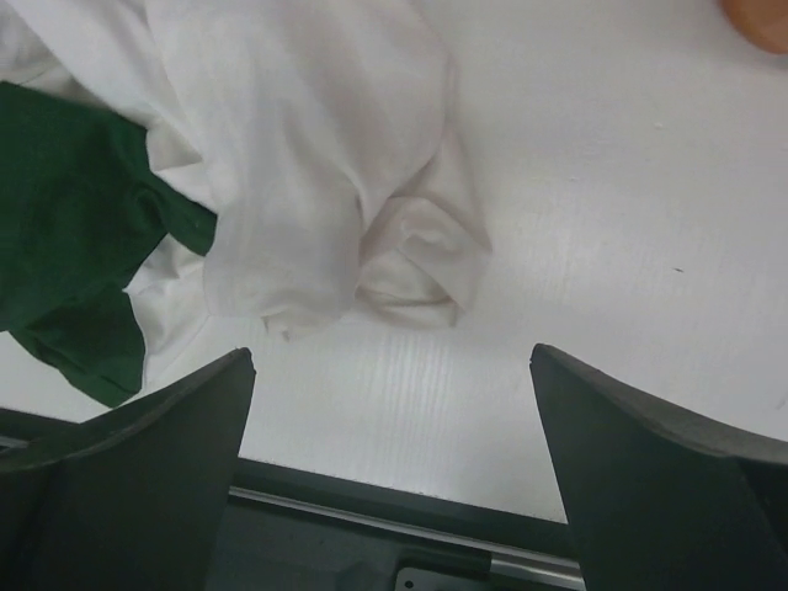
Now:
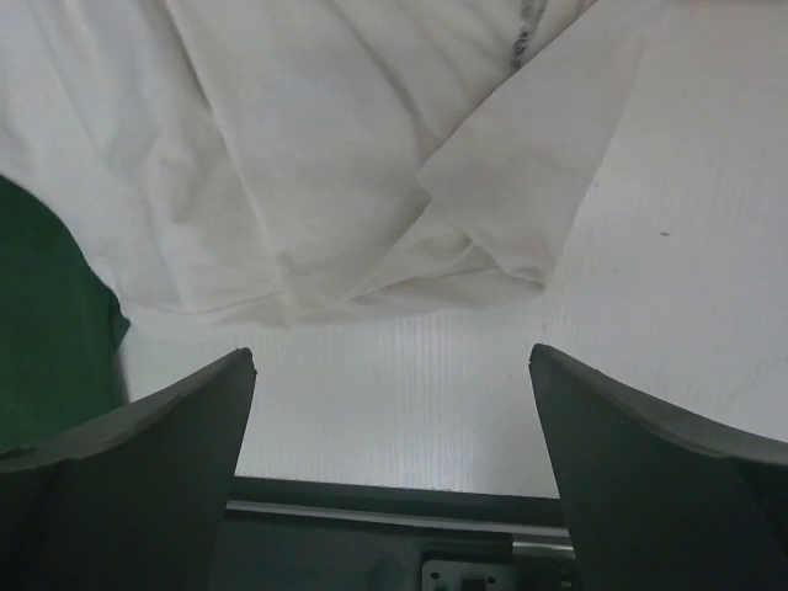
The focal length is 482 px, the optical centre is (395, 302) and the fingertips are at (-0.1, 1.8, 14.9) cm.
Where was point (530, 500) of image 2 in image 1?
[513, 519]
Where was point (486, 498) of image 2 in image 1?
[472, 510]
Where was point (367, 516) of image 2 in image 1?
[348, 515]
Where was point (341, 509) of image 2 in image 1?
[323, 505]
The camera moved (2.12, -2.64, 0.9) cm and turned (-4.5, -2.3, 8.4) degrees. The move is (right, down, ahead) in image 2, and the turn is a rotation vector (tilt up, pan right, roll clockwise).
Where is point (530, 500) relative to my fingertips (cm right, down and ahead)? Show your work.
Same point in image 1: (513, 519)
Lens distortion: small
Corrected for the turn = (513, 519) rotated by (4.5, 2.3, -8.4) degrees = (557, 457)
Disparity in y = 457 − 500 = -43 px
Pixels from centre = 457 − 302 = 155 px
Depth = (focal length × move down − pixels from centre × move ahead) ÷ disparity = (482 × (-2.64) − 155 × 0.9) ÷ (-43) = (-1272.48 − 139.5) ÷ (-43) = -1411.98 ÷ (-43) = 32.8 cm
Right of the camera = (x − centre x) × depth ÷ focal length = (530 − 395) × 32.8 ÷ 482 = 9.2 cm
Down from the camera = (y − centre y) × depth ÷ focal length = (500 − 302) × 32.8 ÷ 482 = 13.5 cm
Offset = (right, down, depth) − fingertips = (9.2, 13.5, 32.8) − (-0.1, 1.8, 14.9) = (9.3, 11.7, 17.9) cm
Would the fingertips close on that exact spot? no
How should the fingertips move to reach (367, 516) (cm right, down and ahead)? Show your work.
Same point in image 1: (348, 515)
Lens distortion: small
Corrected for the turn = (348, 515) rotated by (4.5, 2.3, -8.4) degrees = (396, 474)
Disparity in y = 474 − 516 = -42 px
Pixels from centre = 474 − 302 = 172 px
Depth = (focal length × move down − pixels from centre × move ahead) ÷ disparity = (482 × (-2.64) − 172 × 0.9) ÷ (-42) = (-1272.48 − 154.8) ÷ (-42) = -1427.28 ÷ (-42) = 34.0 cm
Right of the camera = (x − centre x) × depth ÷ focal length = (367 − 395) × 34.0 ÷ 482 = -2.0 cm
Down from the camera = (y − centre y) × depth ÷ focal length = (516 − 302) × 34.0 ÷ 482 = 15.1 cm
Offset = (right, down, depth) − fingertips = (-2.0, 15.1, 34.0) − (-0.1, 1.8, 14.9) = (-1.9, 13.3, 19.1) cm
Would the fingertips close on that exact spot? no
